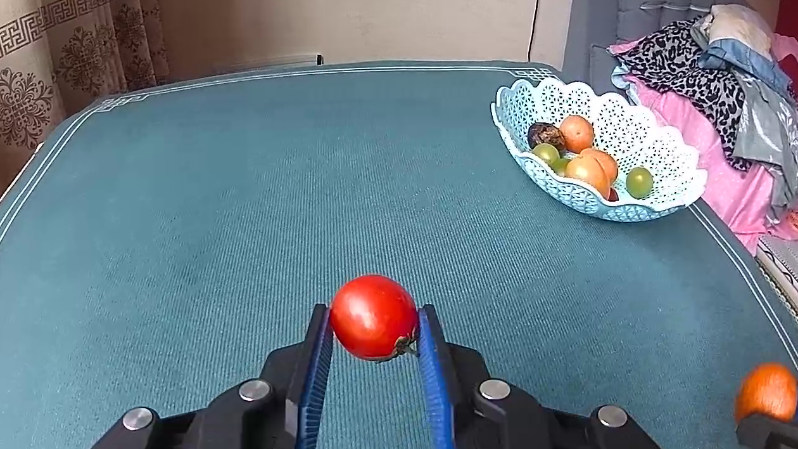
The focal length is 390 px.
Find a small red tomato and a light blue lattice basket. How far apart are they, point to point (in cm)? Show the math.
Small red tomato: at (373, 318), depth ≈ 11.2 cm
Light blue lattice basket: at (627, 131), depth ≈ 35.8 cm
Gap in the image plane ≈ 31.0 cm
Depth gap = 35.8 - 11.2 = 24.6 cm
Straight-line distance = √(gap in the image plane² + depth gap²) = √(31.0² + 24.6²) = 39.6 cm
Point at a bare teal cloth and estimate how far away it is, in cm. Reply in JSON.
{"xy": [170, 240], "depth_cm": 26.6}
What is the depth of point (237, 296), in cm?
23.4
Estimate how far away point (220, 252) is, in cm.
26.1
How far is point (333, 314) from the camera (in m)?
0.12
